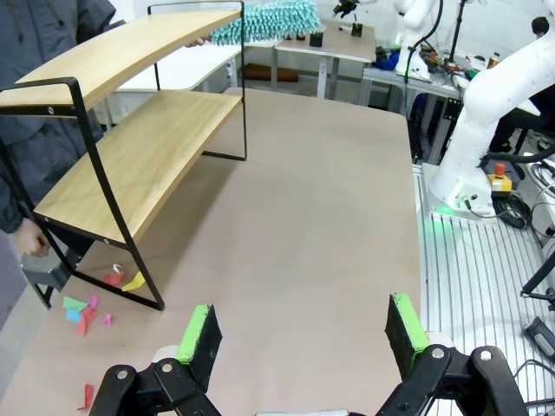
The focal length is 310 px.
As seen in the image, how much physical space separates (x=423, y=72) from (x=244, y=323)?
181.5 centimetres

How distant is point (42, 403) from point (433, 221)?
956 mm

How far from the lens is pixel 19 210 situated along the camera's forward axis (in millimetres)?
518

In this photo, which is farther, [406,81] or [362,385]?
[406,81]

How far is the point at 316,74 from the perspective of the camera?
3.231 m

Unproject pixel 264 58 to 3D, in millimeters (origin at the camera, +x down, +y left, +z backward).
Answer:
(-1649, 183, -3074)

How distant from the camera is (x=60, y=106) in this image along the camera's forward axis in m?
0.209

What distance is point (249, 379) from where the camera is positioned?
38.2cm

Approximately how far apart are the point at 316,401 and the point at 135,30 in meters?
0.593

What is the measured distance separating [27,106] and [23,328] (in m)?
1.572

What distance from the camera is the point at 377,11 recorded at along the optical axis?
2.635 m

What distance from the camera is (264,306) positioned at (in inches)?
18.22

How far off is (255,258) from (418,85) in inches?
65.48

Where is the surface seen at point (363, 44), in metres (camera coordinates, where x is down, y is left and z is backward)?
(-1.168, -0.570, -1.913)

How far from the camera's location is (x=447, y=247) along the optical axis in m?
0.740

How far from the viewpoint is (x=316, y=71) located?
320.3cm

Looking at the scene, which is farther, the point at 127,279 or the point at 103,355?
the point at 127,279

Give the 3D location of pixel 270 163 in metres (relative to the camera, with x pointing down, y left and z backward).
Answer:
(-0.115, 0.025, -0.714)

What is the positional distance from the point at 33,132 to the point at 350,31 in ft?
7.859

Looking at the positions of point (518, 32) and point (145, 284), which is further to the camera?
point (518, 32)

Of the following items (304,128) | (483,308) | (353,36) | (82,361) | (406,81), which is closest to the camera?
(82,361)

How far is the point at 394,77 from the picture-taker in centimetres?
167.3

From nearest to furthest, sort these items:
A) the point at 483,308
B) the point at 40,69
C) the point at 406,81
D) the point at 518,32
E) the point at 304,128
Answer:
the point at 40,69 < the point at 483,308 < the point at 304,128 < the point at 406,81 < the point at 518,32
